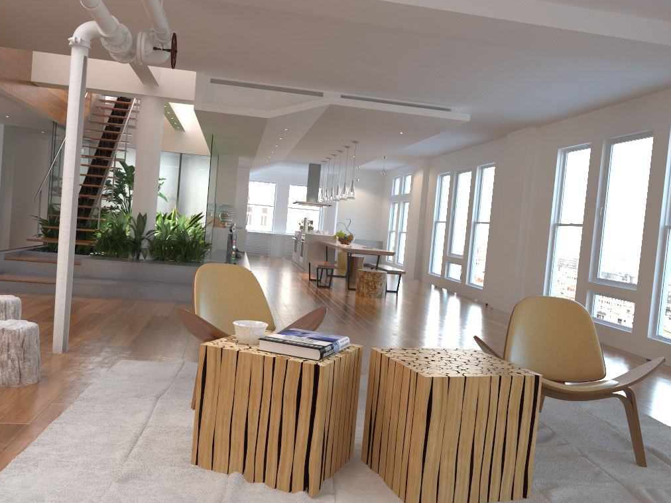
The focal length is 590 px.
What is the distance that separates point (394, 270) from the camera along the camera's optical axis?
992 cm

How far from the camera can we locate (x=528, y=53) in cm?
516

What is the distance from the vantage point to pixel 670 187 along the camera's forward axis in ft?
19.2

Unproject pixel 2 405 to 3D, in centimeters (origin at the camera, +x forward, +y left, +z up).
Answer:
(296, 168, -78)

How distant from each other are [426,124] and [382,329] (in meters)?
3.14

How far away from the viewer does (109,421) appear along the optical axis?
2.86 m

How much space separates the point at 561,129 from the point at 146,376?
636 centimetres

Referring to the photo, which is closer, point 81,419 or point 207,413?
point 207,413

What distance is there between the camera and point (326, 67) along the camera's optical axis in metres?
6.19

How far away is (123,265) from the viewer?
7.35 metres

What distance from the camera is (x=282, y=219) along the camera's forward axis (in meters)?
17.1

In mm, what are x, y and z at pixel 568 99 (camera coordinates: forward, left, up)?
(6645, -2633, 1723)

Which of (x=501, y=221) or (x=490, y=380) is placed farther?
(x=501, y=221)

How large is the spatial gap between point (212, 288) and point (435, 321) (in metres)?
4.01

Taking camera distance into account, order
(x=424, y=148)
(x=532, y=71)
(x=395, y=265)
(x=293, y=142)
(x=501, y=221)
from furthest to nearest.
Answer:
1. (x=395, y=265)
2. (x=424, y=148)
3. (x=293, y=142)
4. (x=501, y=221)
5. (x=532, y=71)

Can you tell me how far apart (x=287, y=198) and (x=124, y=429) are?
14.5 meters

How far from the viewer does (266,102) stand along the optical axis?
7170mm

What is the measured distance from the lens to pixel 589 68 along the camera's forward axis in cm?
545

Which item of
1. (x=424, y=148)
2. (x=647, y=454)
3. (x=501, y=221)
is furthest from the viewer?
(x=424, y=148)

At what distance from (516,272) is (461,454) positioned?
6.62 metres

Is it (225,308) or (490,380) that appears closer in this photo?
(490,380)

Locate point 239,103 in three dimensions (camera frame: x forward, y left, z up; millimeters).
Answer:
(7114, 1168, 1798)

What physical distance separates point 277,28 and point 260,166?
953cm
